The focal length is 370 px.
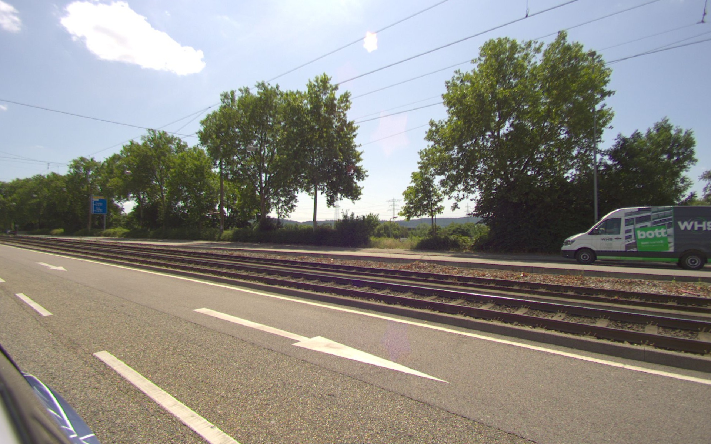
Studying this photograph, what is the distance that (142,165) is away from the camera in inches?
2142

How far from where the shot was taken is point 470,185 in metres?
27.1

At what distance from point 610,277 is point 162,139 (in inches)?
2452

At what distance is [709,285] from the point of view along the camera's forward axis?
9.02 m

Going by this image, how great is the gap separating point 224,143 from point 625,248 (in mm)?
34683

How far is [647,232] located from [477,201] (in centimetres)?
1140

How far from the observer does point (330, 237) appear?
35313 millimetres

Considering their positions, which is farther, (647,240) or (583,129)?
(583,129)

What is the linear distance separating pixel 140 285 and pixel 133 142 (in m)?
58.8

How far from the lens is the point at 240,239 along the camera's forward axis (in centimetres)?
4378

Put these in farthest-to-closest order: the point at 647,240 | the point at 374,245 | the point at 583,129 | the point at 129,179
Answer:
1. the point at 129,179
2. the point at 374,245
3. the point at 583,129
4. the point at 647,240

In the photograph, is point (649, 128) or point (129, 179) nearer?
point (649, 128)

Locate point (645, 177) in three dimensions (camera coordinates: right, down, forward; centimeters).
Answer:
(1637, -231, 2049)

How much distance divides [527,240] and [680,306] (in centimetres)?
1820

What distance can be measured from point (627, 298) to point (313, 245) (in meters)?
29.5

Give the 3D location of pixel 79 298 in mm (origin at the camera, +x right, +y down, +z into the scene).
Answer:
(-5593, 1562, 7640)

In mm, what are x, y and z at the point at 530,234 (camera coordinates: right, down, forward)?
(11799, 851, 24222)

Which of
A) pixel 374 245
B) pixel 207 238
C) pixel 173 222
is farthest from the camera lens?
pixel 173 222

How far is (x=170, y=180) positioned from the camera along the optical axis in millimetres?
53587

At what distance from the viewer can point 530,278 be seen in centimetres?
1107

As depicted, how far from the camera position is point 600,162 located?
23.3m

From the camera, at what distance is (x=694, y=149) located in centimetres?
1981
